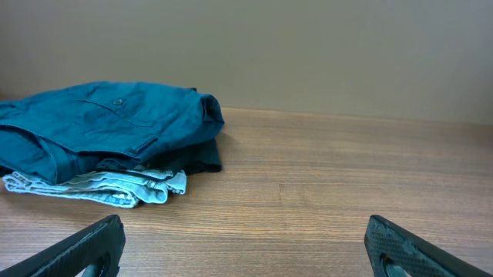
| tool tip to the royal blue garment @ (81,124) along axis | 215 mm |
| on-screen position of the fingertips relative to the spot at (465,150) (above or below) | below |
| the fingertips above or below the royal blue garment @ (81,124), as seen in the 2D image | below |
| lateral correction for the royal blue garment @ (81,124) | left |
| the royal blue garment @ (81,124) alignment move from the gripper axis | left by 207 mm / down by 47 mm |
